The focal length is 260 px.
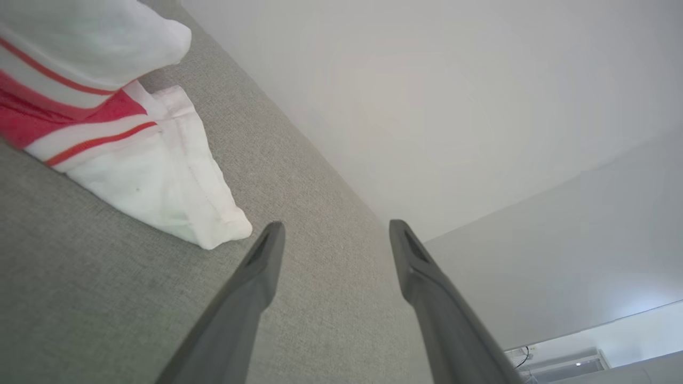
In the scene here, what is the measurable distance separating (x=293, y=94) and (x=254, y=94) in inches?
8.19

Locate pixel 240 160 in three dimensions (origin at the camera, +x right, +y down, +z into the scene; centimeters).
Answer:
(-9.0, -2.2, 24.0)

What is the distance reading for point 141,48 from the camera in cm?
11.8

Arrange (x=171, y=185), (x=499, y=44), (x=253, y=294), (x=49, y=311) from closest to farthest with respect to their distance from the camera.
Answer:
1. (x=253, y=294)
2. (x=49, y=311)
3. (x=171, y=185)
4. (x=499, y=44)

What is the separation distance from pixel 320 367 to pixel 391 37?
0.493 m

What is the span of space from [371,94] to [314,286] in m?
0.410

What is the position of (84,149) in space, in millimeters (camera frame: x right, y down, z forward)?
(-127, -17, 126)

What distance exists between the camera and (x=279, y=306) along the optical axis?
195mm

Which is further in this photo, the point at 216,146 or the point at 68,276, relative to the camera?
the point at 216,146

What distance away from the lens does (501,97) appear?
517 mm

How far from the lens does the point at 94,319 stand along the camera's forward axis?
0.118 meters

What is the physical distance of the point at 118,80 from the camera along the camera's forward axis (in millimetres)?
124

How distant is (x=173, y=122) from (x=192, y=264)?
0.102m

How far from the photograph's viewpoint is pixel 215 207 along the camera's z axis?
0.616 feet

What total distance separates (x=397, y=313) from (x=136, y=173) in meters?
0.290

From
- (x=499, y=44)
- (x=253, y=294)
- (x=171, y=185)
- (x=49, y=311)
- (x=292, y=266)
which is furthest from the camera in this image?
(x=499, y=44)

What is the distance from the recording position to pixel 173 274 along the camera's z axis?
0.500ft

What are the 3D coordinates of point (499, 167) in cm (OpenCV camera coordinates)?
(37.5, -4.0, 61.4)

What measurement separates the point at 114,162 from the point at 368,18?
1.476ft

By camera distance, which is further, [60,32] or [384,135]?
[384,135]

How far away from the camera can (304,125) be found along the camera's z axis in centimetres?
57.1

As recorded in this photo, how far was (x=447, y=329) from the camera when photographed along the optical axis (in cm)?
6.3

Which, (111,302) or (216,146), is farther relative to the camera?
(216,146)
